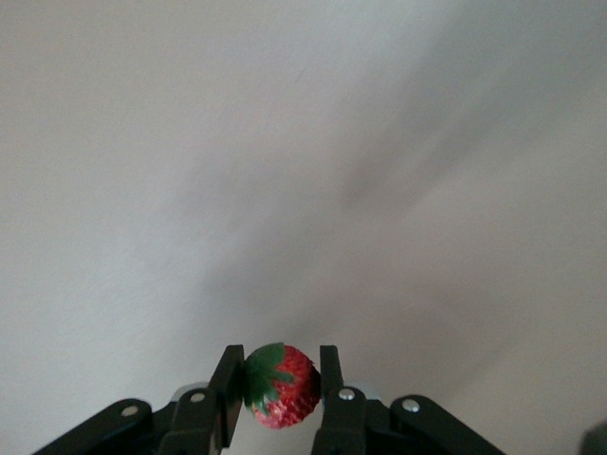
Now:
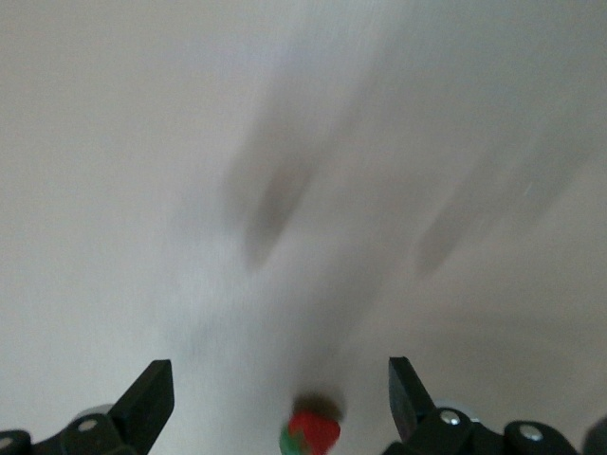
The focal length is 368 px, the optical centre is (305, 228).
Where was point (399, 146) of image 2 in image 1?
[339, 256]
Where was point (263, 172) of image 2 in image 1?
[248, 253]
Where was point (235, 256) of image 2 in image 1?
[218, 300]
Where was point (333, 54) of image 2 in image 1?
[308, 194]
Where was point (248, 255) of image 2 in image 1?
[227, 302]
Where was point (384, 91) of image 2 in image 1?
[336, 222]
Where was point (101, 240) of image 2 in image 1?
[126, 272]
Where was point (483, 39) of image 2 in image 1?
[401, 207]
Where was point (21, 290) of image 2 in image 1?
[57, 292]
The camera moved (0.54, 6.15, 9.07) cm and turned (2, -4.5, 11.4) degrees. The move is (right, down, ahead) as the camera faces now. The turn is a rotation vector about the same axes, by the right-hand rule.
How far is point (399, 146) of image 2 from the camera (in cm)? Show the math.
Same point in image 1: (339, 256)
Lens distortion: small
Corrected for the turn = (339, 256) rotated by (-2, 4.5, -11.4) degrees = (375, 259)
Parallax in y = 259 - 146 = 113 px
Pixels from centre = 259 - 228 = 31 px
Depth = (focal length × move down - pixels from centre × move ahead) / parallax = (368 × 6.15 - 31 × 9.07) / 113 = (2263.2 - 281.17) / 113 = 1982.03 / 113 = 17.5 cm
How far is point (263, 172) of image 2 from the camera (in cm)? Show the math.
Same point in image 1: (248, 253)
Lens distortion: small
Corrected for the turn = (248, 253) rotated by (-2, 4.5, -11.4) degrees = (284, 273)
Parallax in y = 273 - 172 = 101 px
Pixels from centre = 273 - 228 = 45 px
Depth = (focal length × move down - pixels from centre × move ahead) / parallax = (368 × 6.15 - 45 × 9.07) / 101 = (2263.2 - 408.15) / 101 = 1855.05 / 101 = 18.4 cm
